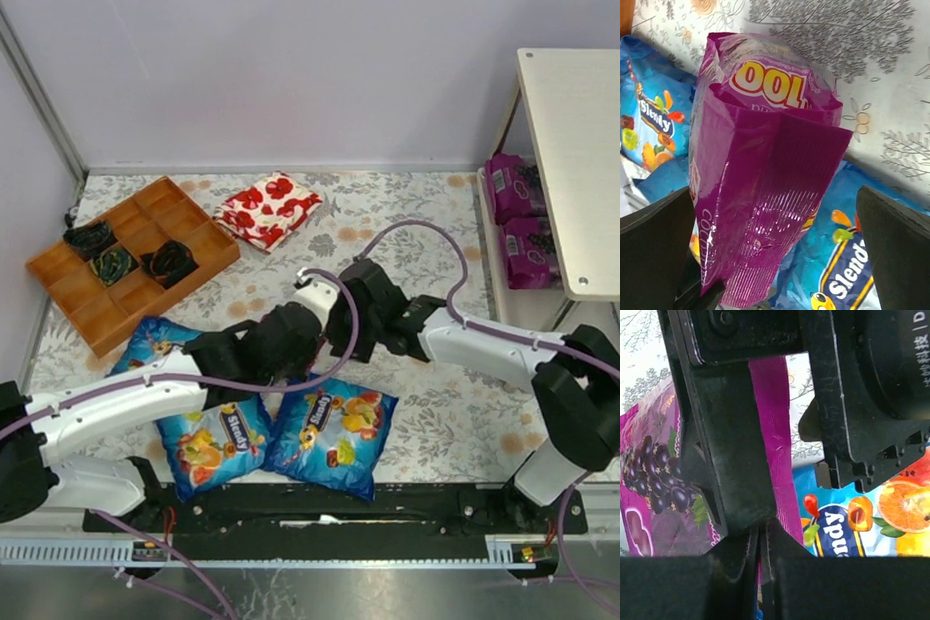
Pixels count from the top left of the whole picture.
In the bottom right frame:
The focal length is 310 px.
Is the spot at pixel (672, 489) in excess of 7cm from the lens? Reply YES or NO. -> YES
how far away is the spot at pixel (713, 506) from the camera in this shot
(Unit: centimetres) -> The camera is 11.4cm from the spot at pixel (713, 506).
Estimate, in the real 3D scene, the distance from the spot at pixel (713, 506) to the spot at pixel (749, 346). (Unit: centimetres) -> Straight line: 5.8cm.
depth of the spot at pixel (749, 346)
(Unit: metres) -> The depth is 0.086m.
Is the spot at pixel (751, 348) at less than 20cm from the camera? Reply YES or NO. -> YES
